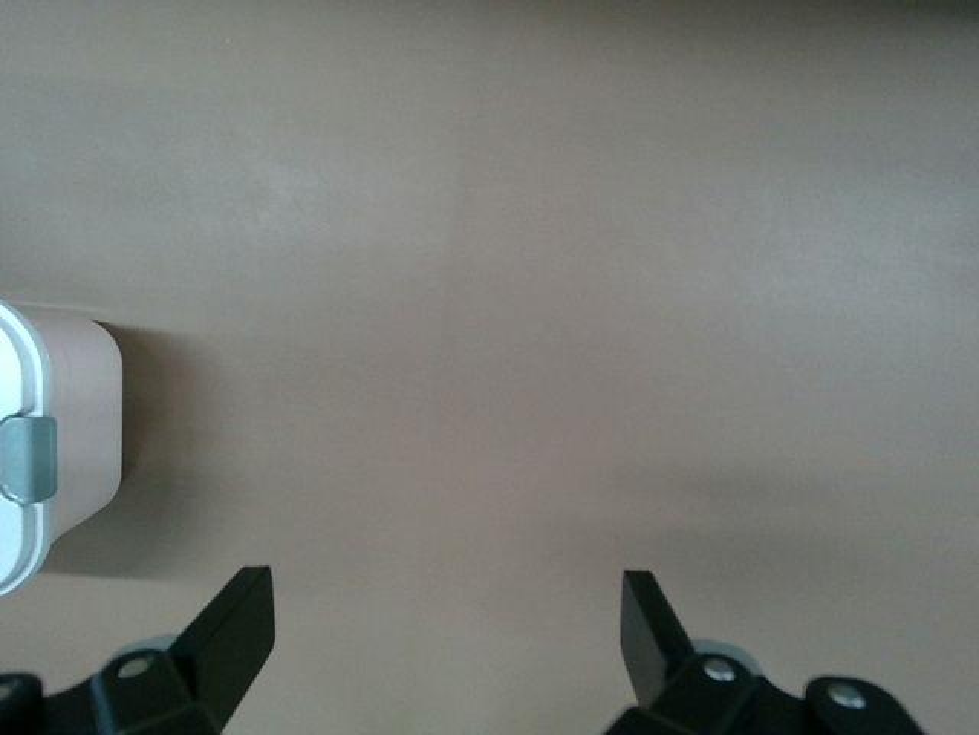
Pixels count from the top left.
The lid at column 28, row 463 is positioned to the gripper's left.
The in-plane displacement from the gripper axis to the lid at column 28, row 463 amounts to 32.6 centimetres to the left and 3.9 centimetres down.
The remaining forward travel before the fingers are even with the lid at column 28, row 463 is 26.4 centimetres.
